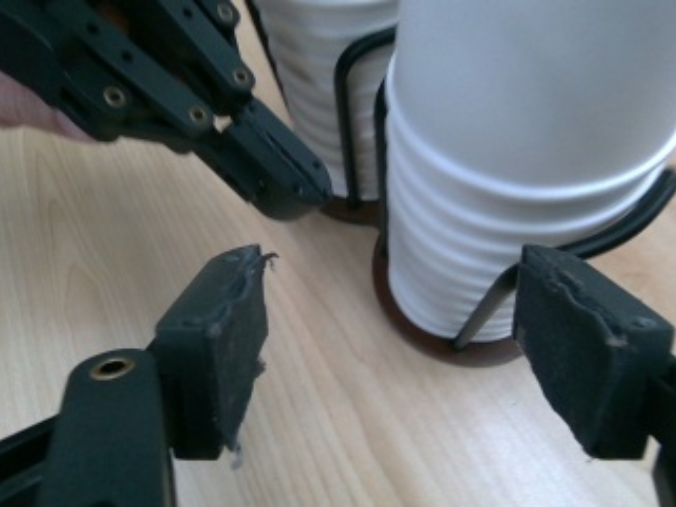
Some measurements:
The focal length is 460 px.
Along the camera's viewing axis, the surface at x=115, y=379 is 64 mm out.
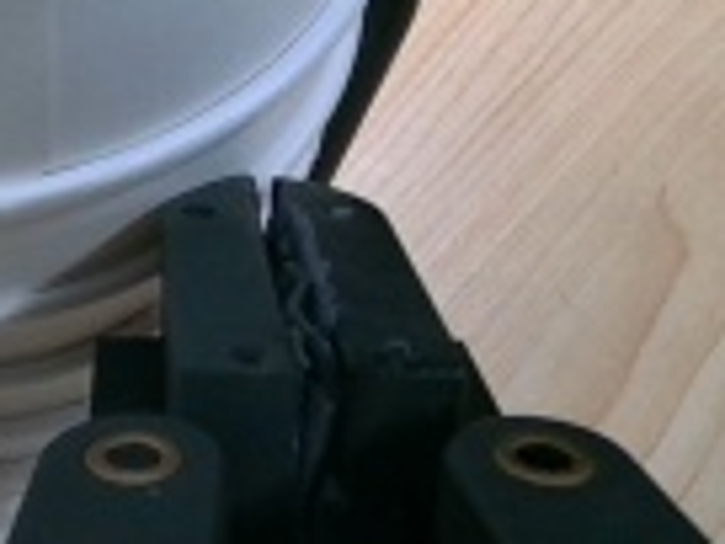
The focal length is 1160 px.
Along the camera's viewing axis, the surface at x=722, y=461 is 255 mm out.
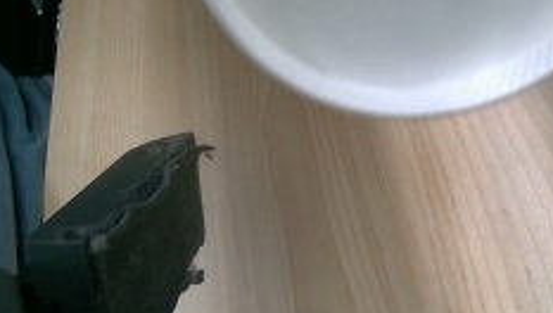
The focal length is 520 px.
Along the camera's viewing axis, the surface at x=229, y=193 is 245 mm out.
